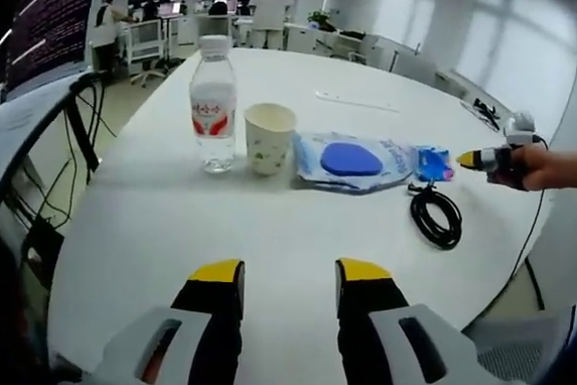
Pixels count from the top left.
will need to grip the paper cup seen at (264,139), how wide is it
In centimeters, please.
5.4 centimeters
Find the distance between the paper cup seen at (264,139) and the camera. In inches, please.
9.8 inches
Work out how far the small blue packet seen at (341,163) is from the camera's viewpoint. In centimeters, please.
32.9 centimeters
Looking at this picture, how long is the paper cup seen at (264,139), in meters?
0.099 meters
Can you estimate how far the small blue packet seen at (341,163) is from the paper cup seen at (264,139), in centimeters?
13.9 centimeters
